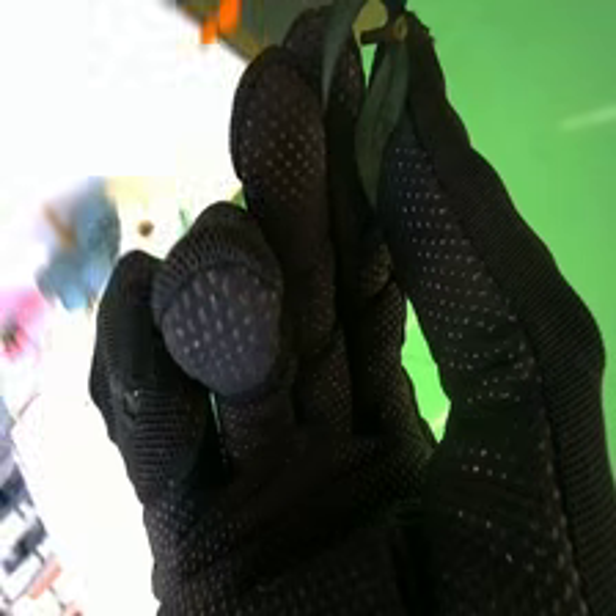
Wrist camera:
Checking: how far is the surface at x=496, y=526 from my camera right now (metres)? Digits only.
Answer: 0.057
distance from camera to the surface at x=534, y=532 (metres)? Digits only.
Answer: 0.054
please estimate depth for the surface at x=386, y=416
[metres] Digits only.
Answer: 0.098
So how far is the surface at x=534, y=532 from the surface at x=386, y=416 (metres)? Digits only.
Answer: 0.047
